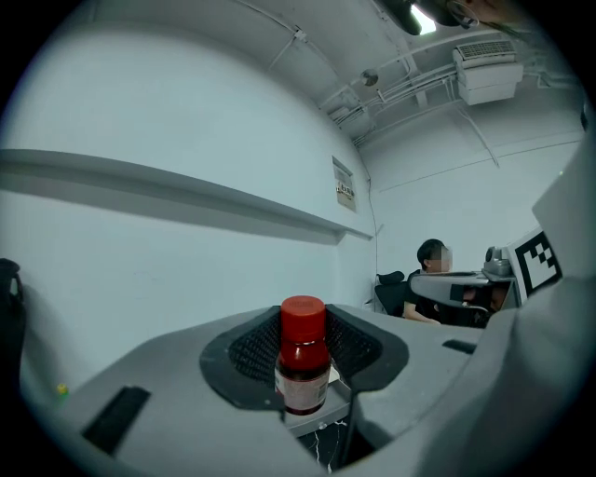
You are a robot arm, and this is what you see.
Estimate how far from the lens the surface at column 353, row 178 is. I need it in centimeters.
Somewhere near 165.7 cm.
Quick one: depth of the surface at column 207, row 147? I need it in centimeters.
Looks like 52.4 cm.
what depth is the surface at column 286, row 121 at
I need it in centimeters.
Maybe 94.2 cm.
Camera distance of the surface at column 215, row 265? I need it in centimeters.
Approximately 64.7 cm.
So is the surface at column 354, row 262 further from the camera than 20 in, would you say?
yes
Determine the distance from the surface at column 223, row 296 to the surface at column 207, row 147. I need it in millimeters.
~737 mm
